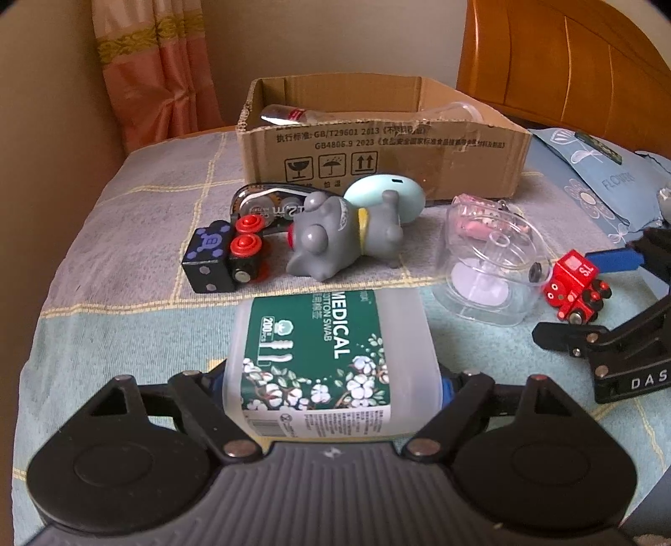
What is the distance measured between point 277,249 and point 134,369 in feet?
0.407

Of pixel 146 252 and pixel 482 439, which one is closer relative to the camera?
pixel 482 439

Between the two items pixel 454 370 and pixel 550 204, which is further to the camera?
pixel 550 204

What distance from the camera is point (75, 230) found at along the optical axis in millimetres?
429

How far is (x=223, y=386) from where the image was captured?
0.106 metres

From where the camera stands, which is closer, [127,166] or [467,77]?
[127,166]

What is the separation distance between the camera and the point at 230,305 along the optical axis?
18.3cm

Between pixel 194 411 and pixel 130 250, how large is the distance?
194 mm

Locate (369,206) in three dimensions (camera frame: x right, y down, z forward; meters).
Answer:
(0.023, -0.047, 0.192)

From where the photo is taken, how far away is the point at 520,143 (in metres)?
0.219

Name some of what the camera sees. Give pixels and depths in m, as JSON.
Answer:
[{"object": "grey toy", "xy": [335, 239], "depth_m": 0.178}, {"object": "open cardboard box", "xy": [377, 155], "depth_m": 0.212}, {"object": "white cotton swab box", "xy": [327, 348], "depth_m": 0.113}, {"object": "tape dispenser", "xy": [264, 206], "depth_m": 0.211}, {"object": "black-and-blue train car", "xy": [222, 260], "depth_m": 0.171}]

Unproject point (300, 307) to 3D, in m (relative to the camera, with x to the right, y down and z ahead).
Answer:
(-0.013, 0.010, 0.126)

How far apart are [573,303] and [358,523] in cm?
19.8

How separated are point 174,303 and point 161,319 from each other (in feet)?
0.047

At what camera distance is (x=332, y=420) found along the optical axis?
0.100 m

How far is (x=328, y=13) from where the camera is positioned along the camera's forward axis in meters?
0.622

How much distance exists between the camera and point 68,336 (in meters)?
0.153

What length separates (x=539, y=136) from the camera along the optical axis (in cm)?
66.8
